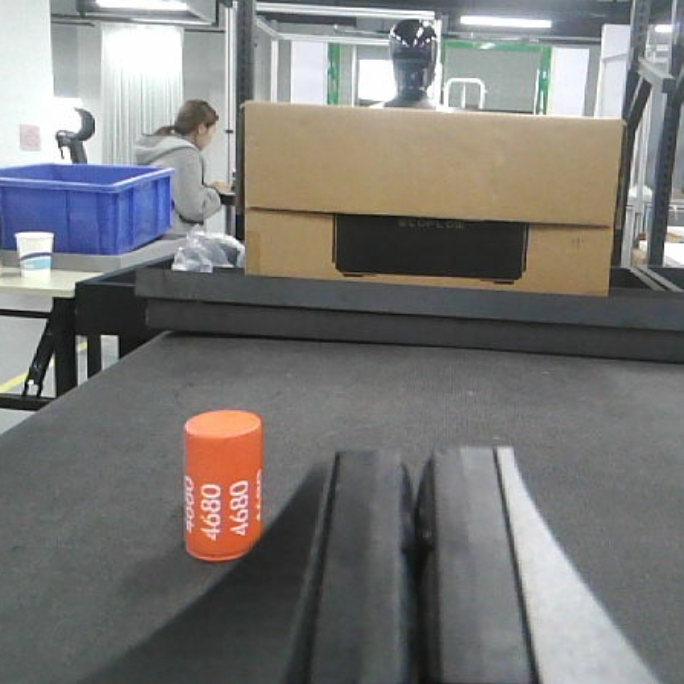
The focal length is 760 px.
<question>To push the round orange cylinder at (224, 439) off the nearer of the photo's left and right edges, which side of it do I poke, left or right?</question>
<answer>Right.</answer>
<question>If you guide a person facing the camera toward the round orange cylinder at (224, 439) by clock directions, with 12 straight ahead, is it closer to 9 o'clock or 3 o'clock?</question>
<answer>3 o'clock.</answer>
